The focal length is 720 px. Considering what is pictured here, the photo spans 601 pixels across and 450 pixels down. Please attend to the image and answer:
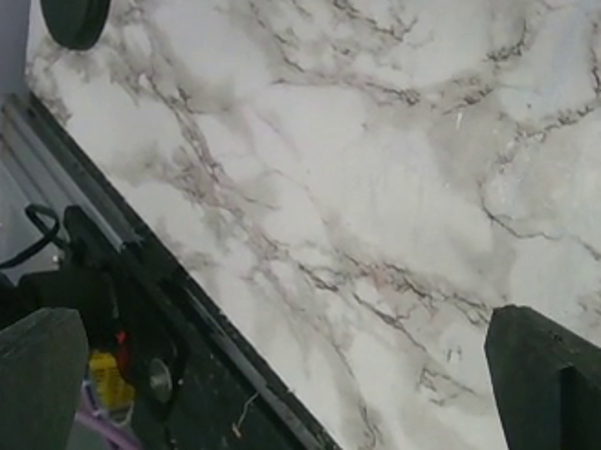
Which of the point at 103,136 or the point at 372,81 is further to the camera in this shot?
the point at 103,136

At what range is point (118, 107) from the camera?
51.2cm

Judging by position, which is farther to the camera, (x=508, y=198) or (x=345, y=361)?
(x=345, y=361)

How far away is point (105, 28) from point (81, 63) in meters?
0.05

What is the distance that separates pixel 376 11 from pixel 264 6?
0.271 ft

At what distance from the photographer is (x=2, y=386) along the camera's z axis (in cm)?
11.0

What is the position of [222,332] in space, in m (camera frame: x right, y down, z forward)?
(-0.047, 0.064, 0.434)

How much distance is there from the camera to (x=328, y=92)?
333 millimetres

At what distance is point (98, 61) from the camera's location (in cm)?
53.3

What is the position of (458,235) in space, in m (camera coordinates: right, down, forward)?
(0.062, 0.004, 0.281)

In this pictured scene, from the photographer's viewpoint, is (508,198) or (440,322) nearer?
(508,198)

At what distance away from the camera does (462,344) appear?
284 mm

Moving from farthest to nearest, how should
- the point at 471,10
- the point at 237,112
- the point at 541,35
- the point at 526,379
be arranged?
the point at 237,112, the point at 471,10, the point at 541,35, the point at 526,379

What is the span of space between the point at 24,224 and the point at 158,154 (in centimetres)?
29.2

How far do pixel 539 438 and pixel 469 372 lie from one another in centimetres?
17.2

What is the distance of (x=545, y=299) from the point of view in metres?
0.25

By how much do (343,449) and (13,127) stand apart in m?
0.50

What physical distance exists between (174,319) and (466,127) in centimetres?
27.3

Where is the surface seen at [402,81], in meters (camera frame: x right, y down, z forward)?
(0.042, -0.059, 0.297)

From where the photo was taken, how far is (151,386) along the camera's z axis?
0.50m

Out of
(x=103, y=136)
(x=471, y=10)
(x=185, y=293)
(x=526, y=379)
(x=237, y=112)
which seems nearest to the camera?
(x=526, y=379)

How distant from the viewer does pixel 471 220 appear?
275mm

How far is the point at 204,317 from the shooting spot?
451mm
